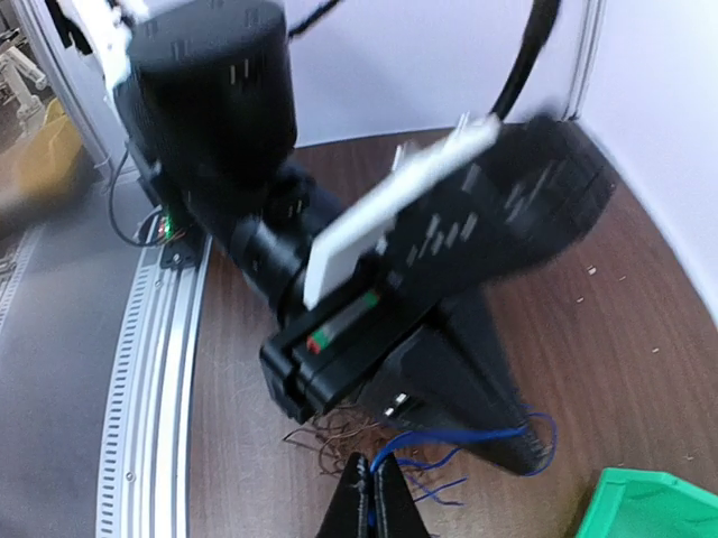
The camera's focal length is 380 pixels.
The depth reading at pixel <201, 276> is 502 mm.
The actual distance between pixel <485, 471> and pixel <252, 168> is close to 344 mm.
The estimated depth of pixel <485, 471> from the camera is 323 mm.
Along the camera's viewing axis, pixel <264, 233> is 145 mm out.
